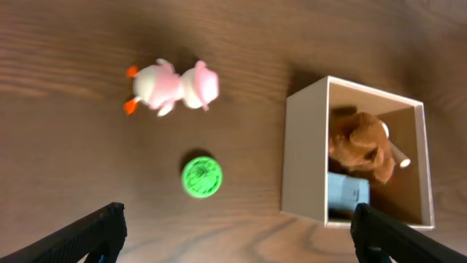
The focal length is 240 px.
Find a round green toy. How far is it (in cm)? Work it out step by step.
Pixel: (201, 174)
Edge pixels: (202, 156), (202, 198)
Span in pixels = 198 - 156 = 42 px
Actual span ≈ 5.3 cm
Distance from the camera = focal length * actual span / span in pixels = 240 * 5.3 / 42 = 30.3 cm
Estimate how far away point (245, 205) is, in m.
0.346
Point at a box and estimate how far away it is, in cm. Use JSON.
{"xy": [401, 198], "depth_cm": 36.6}
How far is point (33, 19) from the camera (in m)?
0.291
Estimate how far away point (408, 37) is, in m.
0.557
